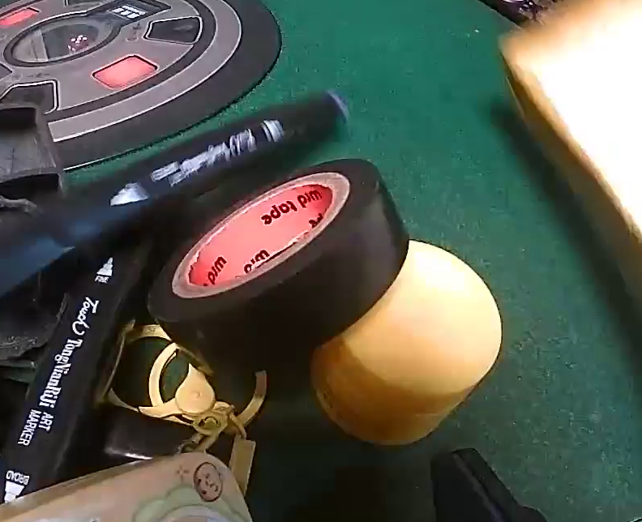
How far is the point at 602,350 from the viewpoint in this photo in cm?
14.8

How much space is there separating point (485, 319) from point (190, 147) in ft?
0.29

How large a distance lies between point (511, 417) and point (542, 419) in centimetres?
1.1

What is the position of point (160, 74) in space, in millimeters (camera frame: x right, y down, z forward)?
(-68, -85, 203)

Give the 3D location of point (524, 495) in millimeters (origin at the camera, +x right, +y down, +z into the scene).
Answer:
(57, 59, 114)

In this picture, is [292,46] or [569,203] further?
[292,46]

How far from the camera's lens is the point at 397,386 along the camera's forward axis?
94 millimetres

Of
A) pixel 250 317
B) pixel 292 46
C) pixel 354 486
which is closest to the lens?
pixel 250 317

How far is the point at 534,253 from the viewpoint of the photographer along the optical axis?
0.17 meters

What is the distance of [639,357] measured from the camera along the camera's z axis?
14.9 cm

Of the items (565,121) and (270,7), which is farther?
(270,7)

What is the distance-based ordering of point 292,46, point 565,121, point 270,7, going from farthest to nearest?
point 270,7 > point 292,46 > point 565,121

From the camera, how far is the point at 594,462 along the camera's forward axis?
4.82 inches

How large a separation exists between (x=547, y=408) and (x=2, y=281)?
0.487ft

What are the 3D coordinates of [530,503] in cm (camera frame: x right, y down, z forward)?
(5.8, 6.1, 11.2)

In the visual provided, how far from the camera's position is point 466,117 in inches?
8.55

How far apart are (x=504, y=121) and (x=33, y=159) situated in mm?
200

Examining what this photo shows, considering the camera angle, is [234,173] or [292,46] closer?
[234,173]

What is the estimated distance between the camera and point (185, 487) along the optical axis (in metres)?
0.07

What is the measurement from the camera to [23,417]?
0.259 ft

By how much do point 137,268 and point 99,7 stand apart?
0.731ft

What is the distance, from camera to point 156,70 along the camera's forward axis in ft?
0.67

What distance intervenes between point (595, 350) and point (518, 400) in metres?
0.04
